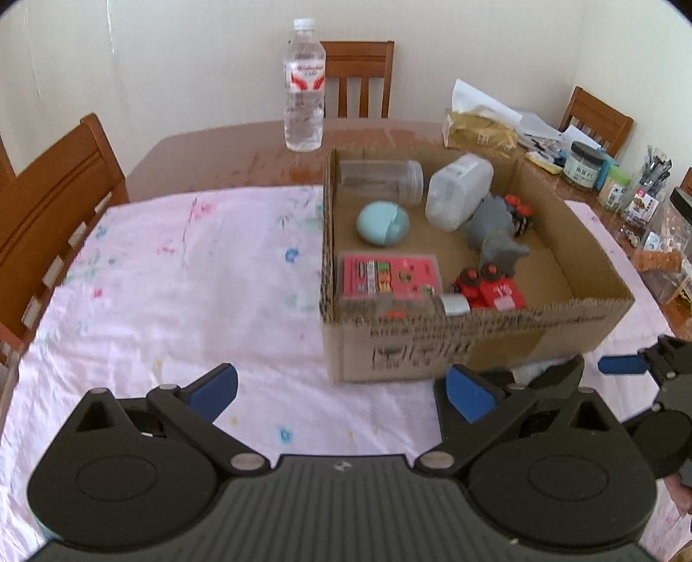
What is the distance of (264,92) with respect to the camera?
105.6 centimetres

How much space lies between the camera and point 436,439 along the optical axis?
197 millimetres

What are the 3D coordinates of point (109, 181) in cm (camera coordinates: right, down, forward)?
(-41.8, -19.5, 44.0)

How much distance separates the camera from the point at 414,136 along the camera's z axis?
0.544 meters

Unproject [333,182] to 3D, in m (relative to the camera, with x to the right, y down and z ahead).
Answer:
(-0.009, -0.107, 0.307)

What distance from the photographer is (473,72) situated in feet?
3.379

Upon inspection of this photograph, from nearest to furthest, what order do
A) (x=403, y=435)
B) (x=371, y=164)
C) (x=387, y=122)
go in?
1. (x=403, y=435)
2. (x=371, y=164)
3. (x=387, y=122)

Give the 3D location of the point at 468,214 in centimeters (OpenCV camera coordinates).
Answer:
(13.4, -8.1, 32.0)

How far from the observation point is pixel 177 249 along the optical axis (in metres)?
0.315

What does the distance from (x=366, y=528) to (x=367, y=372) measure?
16.9cm

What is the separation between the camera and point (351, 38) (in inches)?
36.34

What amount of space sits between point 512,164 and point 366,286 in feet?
0.887

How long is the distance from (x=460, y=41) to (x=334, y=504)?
1.429 m

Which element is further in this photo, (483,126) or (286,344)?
(483,126)

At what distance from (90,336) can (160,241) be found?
13.7 cm

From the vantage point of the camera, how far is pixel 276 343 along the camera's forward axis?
24.5 cm

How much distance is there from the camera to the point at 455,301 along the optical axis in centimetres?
20.9

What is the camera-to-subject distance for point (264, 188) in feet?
1.278

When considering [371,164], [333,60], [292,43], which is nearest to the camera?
[371,164]

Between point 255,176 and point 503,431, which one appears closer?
point 503,431

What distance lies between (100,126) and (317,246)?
47.6 cm

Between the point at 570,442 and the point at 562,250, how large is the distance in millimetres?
296

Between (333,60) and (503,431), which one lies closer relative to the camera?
(503,431)
